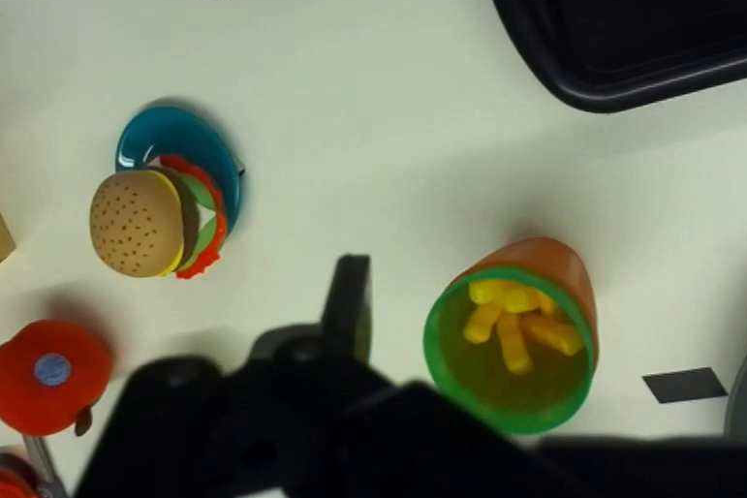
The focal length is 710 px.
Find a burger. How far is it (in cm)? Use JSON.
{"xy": [158, 202], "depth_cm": 41.0}
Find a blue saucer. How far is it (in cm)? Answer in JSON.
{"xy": [167, 130], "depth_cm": 45.4}
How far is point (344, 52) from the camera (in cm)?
40.9
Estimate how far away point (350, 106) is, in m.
0.42
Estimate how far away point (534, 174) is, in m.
0.39
